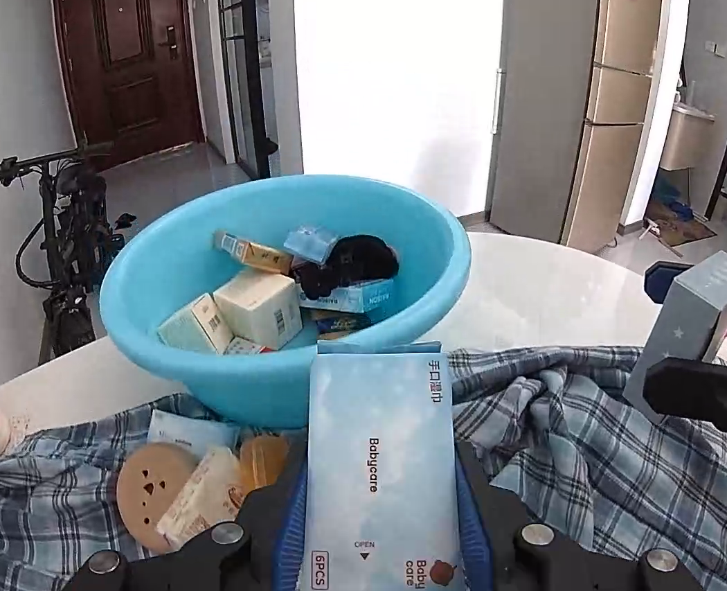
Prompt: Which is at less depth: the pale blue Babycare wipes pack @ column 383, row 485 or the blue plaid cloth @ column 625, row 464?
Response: the pale blue Babycare wipes pack

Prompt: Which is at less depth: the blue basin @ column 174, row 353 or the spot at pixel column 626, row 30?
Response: the blue basin @ column 174, row 353

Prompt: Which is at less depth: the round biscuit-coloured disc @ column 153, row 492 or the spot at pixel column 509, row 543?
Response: the spot at pixel column 509, row 543

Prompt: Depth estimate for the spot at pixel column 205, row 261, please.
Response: 42.6 cm

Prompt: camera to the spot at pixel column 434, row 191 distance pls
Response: 193.6 cm

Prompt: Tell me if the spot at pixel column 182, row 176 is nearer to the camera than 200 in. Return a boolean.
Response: true

